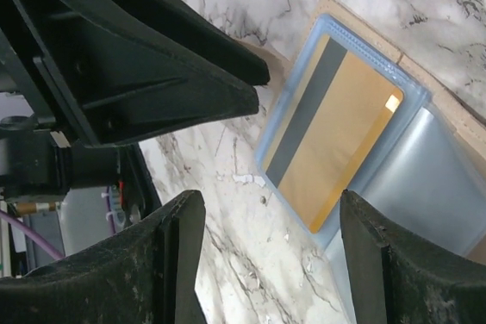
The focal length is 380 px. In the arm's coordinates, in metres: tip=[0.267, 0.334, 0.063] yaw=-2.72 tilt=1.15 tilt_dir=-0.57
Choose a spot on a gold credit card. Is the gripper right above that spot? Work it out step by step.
Gold credit card: pixel (346, 100)
Going straight down, the gripper lands at: (355, 188)
Error right in the picture ~ 0.004 m
Error up in the picture ~ 0.041 m
Picture right, in the arm's axes = (cos(yaw), sin(yaw)) = (cos(-2.72), sin(-2.72)) = (-0.912, -0.409)
Picture up, in the arm's axes = (-sin(yaw), cos(yaw)) = (0.409, -0.912)
Move = error right * picture right + error up * picture up = 0.004 * (-0.912, -0.409) + 0.041 * (0.409, -0.912) = (0.013, -0.039) m
Target = tip + move = (0.267, 0.334) + (0.013, -0.039) = (0.280, 0.295) m
Length of the move = sqrt(0.013**2 + (-0.039)**2) = 0.041 m
Lined up (within 0.02 m)? 0.041 >= 0.02, so no
